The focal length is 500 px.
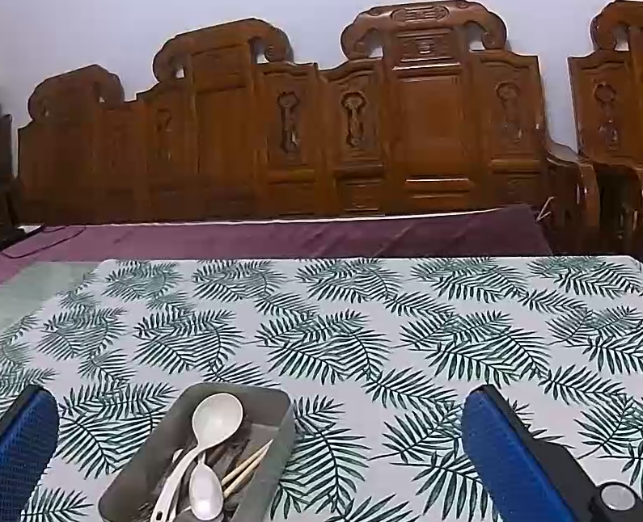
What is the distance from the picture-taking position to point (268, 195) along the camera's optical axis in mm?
1631

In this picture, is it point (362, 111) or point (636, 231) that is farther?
point (362, 111)

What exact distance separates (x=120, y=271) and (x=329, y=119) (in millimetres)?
846

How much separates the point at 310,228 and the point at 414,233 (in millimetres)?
312

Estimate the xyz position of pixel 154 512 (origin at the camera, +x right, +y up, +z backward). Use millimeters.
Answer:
(-144, -229, -391)

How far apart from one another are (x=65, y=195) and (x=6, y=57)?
80.2 centimetres

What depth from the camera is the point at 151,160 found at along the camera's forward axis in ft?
5.702

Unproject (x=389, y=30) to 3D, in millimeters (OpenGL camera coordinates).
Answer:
(227, 714, -1430)

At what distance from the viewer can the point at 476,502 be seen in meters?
0.394

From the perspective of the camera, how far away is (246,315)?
775mm

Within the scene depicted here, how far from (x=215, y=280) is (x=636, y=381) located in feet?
2.375

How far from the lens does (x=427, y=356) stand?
2.032ft

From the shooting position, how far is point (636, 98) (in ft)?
4.120

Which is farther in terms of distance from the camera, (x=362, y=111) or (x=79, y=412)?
(x=362, y=111)

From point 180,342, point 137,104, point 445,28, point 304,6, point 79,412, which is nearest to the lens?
point 79,412

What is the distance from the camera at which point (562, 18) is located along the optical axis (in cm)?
129.4

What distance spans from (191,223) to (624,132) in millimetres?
1470

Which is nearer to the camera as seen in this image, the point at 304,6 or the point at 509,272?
the point at 509,272

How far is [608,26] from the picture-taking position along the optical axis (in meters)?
1.233

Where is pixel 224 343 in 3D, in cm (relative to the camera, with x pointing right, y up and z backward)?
(-13.9, -11.9, -70.4)

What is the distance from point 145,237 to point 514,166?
1198 mm

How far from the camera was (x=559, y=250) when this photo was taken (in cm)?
110.5

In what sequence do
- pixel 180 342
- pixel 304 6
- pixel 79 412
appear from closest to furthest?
pixel 79 412 < pixel 180 342 < pixel 304 6
